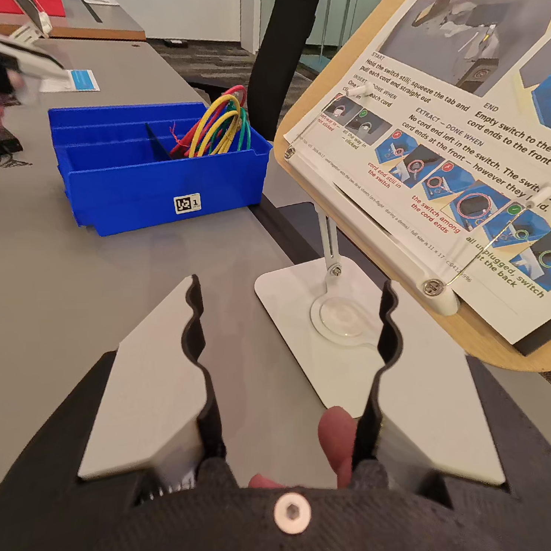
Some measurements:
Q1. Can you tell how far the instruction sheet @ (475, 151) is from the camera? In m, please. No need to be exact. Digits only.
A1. 0.22

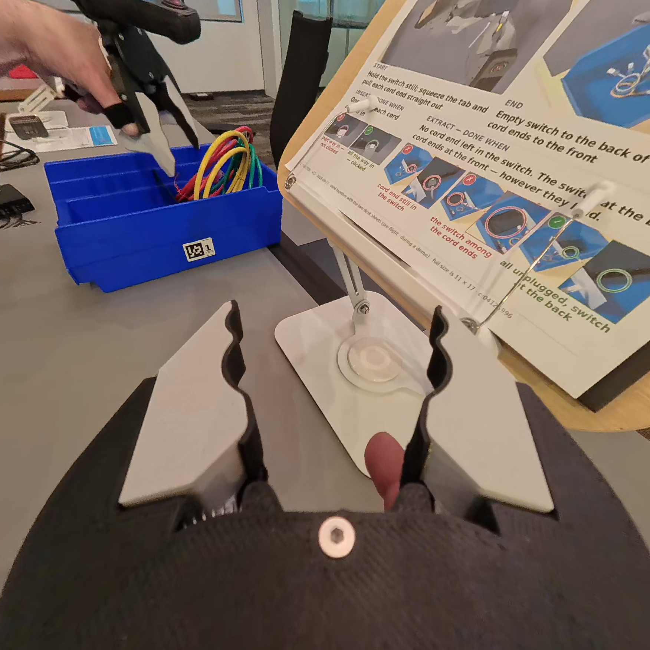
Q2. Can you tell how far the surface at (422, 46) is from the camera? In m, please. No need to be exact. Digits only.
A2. 0.23

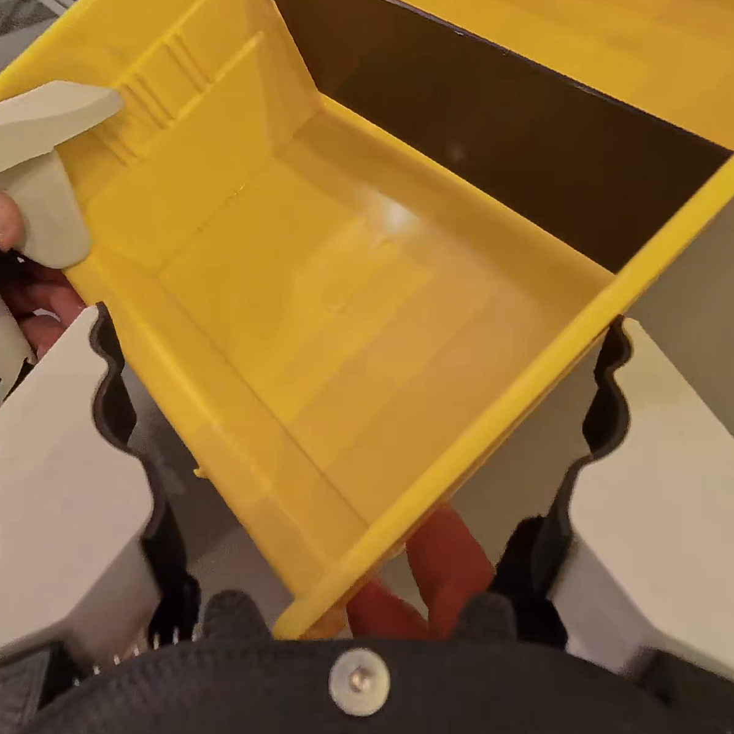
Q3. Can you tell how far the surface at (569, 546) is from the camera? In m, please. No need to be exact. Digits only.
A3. 0.07

